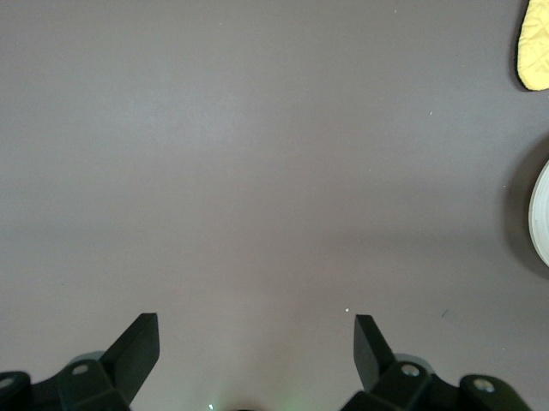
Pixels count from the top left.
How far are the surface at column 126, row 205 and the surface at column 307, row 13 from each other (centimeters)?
Estimated: 48 centimeters.

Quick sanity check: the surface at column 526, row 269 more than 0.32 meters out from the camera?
Yes

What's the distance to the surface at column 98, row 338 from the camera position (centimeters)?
It's 69 centimeters away.

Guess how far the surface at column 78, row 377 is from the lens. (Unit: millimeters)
I'd estimate 102 millimeters.

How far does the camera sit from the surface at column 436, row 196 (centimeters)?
The surface at column 436, row 196 sits about 60 centimeters away.

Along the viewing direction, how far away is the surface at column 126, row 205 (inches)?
Somewhere near 25 inches.

